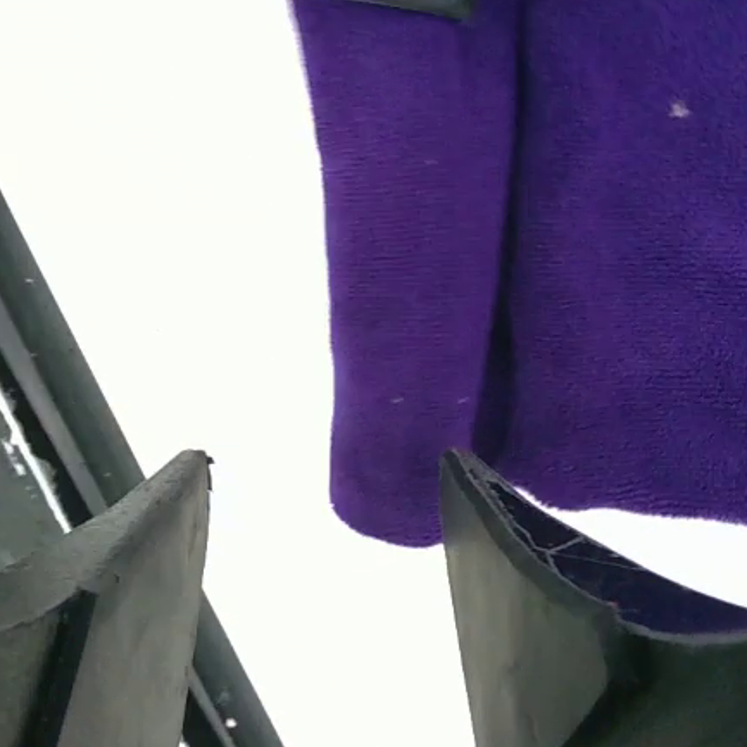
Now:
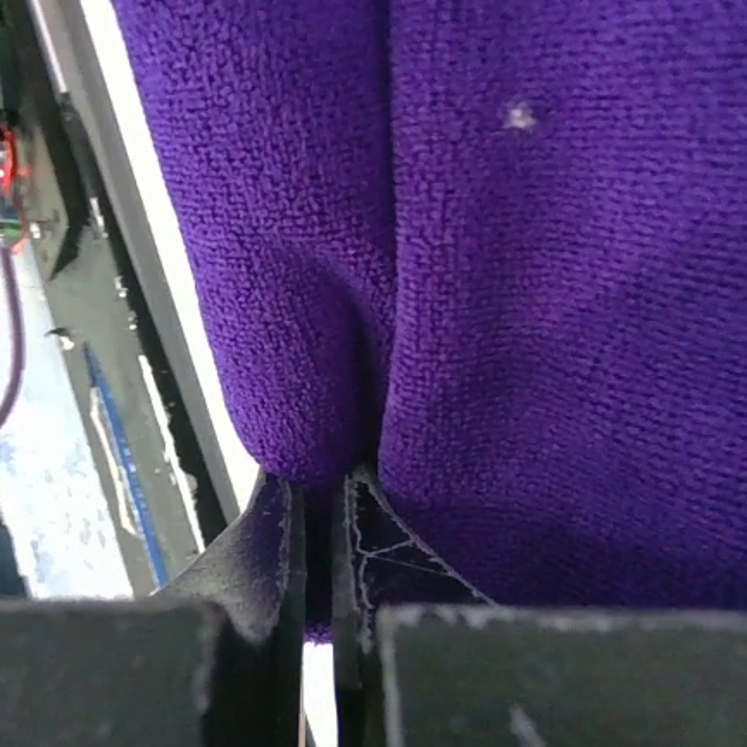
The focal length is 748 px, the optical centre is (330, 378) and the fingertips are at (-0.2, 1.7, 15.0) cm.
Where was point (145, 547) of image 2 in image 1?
out of view
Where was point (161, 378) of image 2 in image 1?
out of view
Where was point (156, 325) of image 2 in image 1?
out of view
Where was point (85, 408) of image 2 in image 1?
out of view
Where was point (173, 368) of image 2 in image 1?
[7, 355]
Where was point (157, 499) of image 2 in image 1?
out of view
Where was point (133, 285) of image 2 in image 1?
out of view
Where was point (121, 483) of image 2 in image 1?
out of view
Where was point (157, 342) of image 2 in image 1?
out of view
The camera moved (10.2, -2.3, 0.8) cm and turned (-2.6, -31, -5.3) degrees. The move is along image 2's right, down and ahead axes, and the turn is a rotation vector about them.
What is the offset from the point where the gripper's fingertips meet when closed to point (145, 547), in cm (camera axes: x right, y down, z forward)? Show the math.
Same point in image 1: out of view, so can't triangulate
Depth ≈ 33.0 cm
Right of the camera = (x - centre x) * depth / focal length = (145 - 330) * 33.0 / 748 = -8.2 cm
Down from the camera = (y - centre y) * depth / focal length = (547 - 378) * 33.0 / 748 = 7.5 cm
From the fingertips = (right, down, depth) - fingertips = (-8.2, 7.5, 33.0) - (-0.2, 1.7, 15.0) = (-8.0, 5.8, 18.0) cm
Would the fingertips close on that exact spot? no
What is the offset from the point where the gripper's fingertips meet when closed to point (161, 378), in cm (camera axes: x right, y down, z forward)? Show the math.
Same point in image 1: out of view, so can't triangulate
Depth ≈ 28.6 cm
Right of the camera = (x - centre x) * depth / focal length = (161 - 330) * 28.6 / 748 = -6.5 cm
Down from the camera = (y - centre y) * depth / focal length = (378 - 378) * 28.6 / 748 = 0.0 cm
From the fingertips = (right, down, depth) - fingertips = (-6.5, 0.0, 28.6) - (-0.2, 1.7, 15.0) = (-6.3, -1.7, 13.6) cm
Would the fingertips close on that exact spot? no
